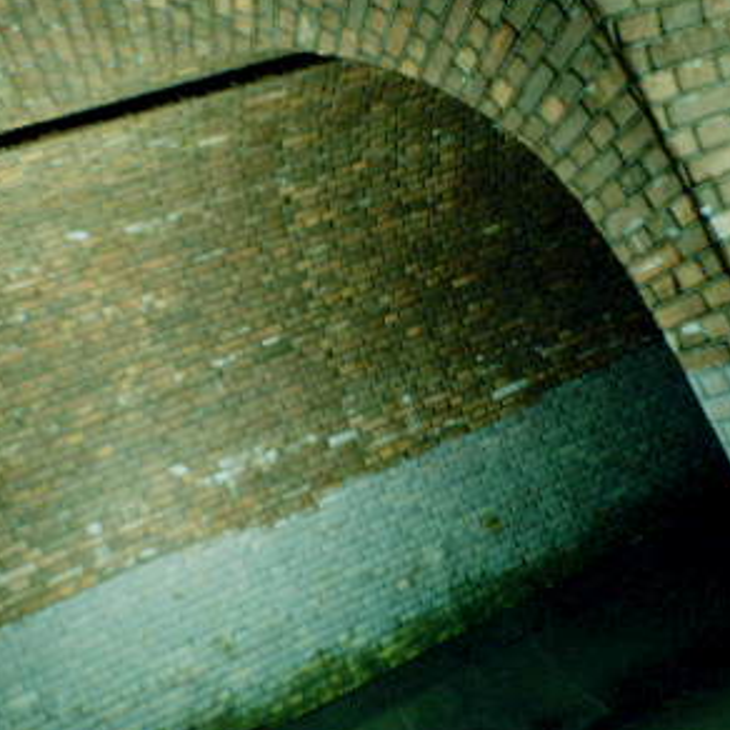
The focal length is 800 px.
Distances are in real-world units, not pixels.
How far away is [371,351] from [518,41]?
185 inches

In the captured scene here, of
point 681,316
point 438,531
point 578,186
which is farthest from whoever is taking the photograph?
point 438,531

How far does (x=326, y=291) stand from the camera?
6.94 meters

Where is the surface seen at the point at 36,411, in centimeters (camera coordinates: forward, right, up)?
(650, -255, -35)

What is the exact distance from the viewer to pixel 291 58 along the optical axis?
4804 millimetres

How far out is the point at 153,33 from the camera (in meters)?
3.71

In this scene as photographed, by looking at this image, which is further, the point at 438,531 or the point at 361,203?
the point at 438,531

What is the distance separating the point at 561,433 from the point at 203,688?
150 inches

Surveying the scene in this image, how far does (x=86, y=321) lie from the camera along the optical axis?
6.32 metres

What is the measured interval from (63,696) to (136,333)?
2.89m

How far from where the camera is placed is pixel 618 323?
7.72 metres

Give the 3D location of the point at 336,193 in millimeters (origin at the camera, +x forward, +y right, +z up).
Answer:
(6480, -208, 1398)

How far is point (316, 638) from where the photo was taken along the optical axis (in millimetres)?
6863

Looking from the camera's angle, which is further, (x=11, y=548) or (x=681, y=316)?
(x=11, y=548)

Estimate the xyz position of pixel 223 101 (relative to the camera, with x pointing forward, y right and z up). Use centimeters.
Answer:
(481, -82, 158)

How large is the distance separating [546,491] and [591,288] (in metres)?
2.02

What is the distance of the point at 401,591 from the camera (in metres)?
7.03

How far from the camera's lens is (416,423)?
7264 millimetres

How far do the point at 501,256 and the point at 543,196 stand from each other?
68cm

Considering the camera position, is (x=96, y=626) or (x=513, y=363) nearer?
(x=96, y=626)

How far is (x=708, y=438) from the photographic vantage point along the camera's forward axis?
7.71 metres

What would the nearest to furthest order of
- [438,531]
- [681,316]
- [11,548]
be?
[681,316] → [11,548] → [438,531]

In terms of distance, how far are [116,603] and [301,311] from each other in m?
2.81
